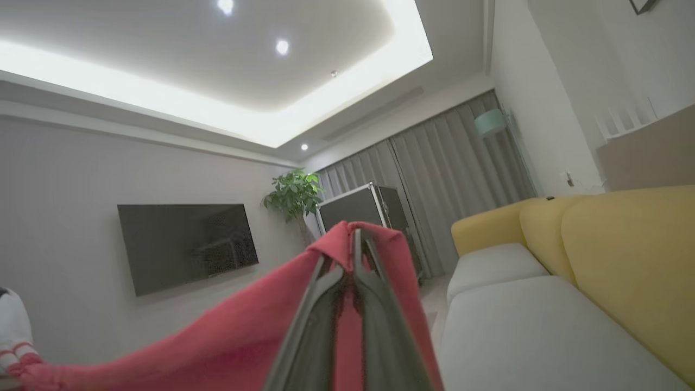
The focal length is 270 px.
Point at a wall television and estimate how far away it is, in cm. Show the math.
Location: (187, 245)
Endpoints: (126, 251), (248, 224)
Size in pixels = sqrt((248 - 126)^2 + (251 - 224)^2) = 125 px
True size ≈ 117.7 cm
Depth = focal length * true size / size in pixels = 270 * 117.7 / 125 = 254.2 cm
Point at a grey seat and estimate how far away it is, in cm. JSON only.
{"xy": [543, 336], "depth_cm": 77.2}
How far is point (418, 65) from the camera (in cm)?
280.4
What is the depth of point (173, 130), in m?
2.586
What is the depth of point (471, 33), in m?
2.550
